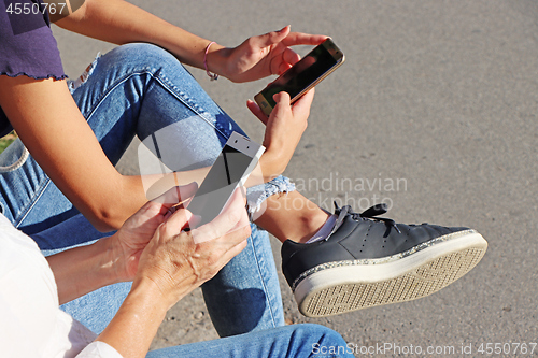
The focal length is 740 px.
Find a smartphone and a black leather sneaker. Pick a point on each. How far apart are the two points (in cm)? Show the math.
Smartphone: at (225, 177), depth ≈ 83.5 cm
Black leather sneaker: at (377, 262), depth ≈ 91.3 cm
Difference across the image ≈ 21.1 cm
Depth difference = 91.3 − 83.5 = 7.8 cm
Straight-line distance = √(difference across the image² + depth difference²) = √(21.1² + 7.8²) = 22.5 cm
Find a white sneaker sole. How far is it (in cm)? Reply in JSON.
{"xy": [388, 277], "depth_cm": 90.5}
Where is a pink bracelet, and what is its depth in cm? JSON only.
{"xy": [206, 63], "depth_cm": 103.5}
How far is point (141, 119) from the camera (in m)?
0.933
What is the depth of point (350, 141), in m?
1.343
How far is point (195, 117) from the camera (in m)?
0.908
